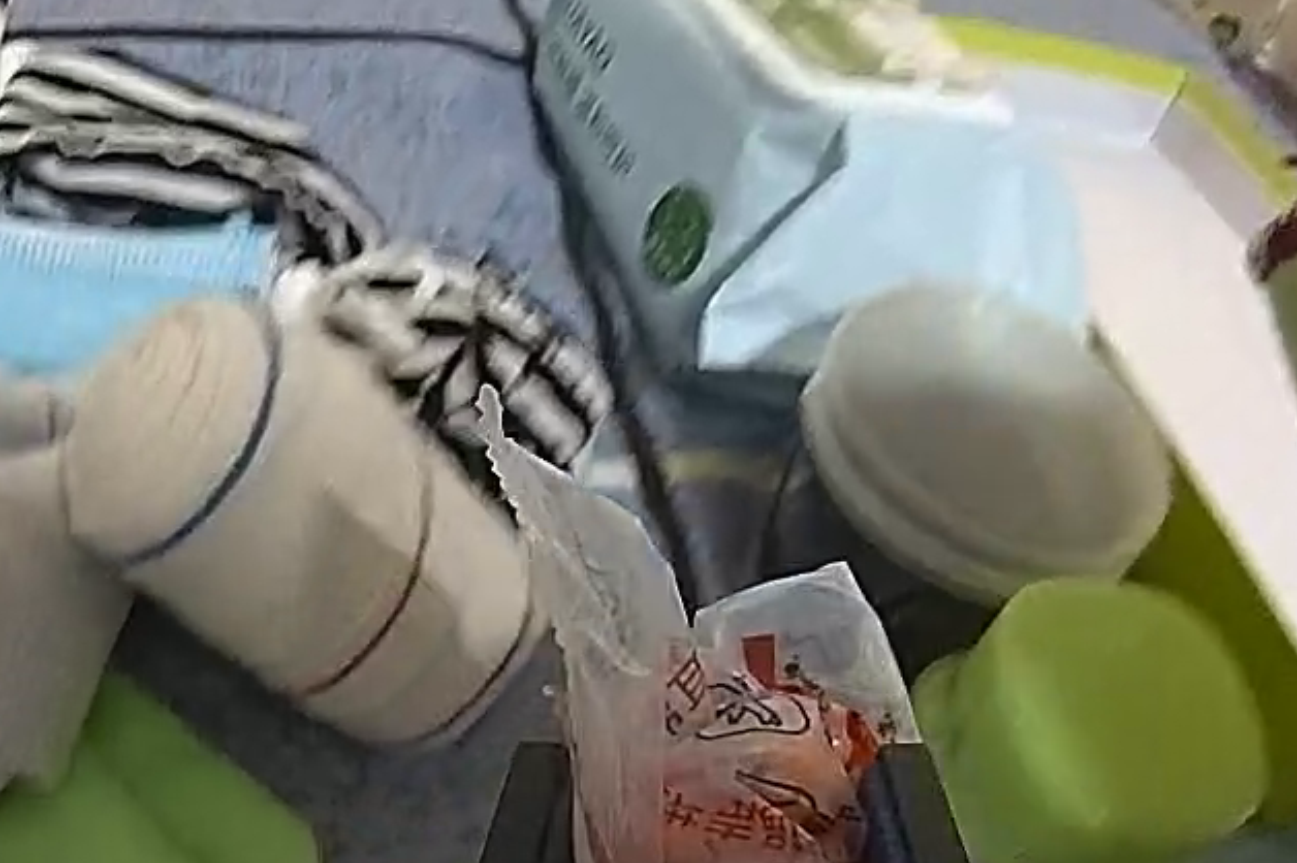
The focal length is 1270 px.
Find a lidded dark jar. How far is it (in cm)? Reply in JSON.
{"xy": [977, 440], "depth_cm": 22.2}
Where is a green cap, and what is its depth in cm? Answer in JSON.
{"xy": [1101, 750], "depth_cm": 17.9}
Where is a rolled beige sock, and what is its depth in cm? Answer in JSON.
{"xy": [306, 502], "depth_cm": 16.3}
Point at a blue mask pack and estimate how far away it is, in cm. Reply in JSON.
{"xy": [38, 285], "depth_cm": 20.6}
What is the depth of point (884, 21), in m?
0.306
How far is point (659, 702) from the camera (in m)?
0.122
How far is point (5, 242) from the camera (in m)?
0.204
